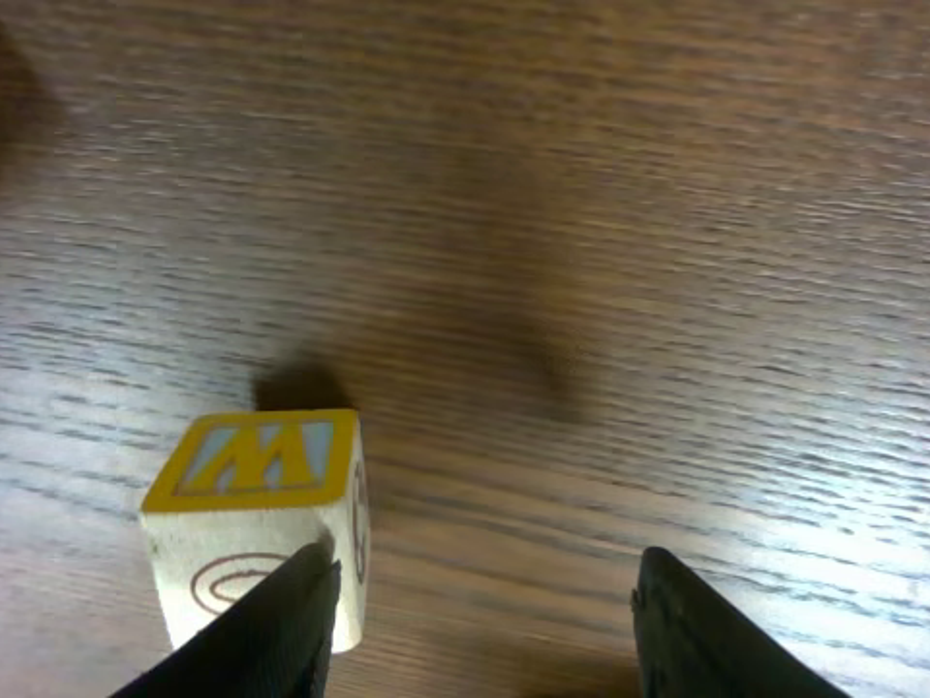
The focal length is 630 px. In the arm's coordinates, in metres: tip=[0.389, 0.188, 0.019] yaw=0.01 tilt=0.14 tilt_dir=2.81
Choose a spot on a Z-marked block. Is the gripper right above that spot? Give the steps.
Z-marked block: at (258, 493)
Going straight down, the gripper lands at: (501, 478)
Offset right in the image: about -0.035 m
Offset up in the image: about 0.010 m (measured in the arm's xy plane; from this camera angle, the point appears below the landing spot)
Image right, in the arm's axes = (cos(yaw), sin(yaw)) = (cos(0.01), sin(0.01)) = (1.000, 0.010)
Image up, in the arm's axes = (-sin(yaw), cos(yaw)) = (-0.010, 1.000)
Move = offset right * image right + offset up * image up = -0.035 * (1.000, 0.010) + 0.010 * (-0.010, 1.000) = (-0.035, 0.010) m
New position = tip + move = (0.389, 0.188) + (-0.035, 0.010) = (0.354, 0.198) m
Distance to move = sqrt((-0.035)^2 + 0.010^2) = 0.036 m
Lined up (within 0.02 m)? 0.036 >= 0.02, so no
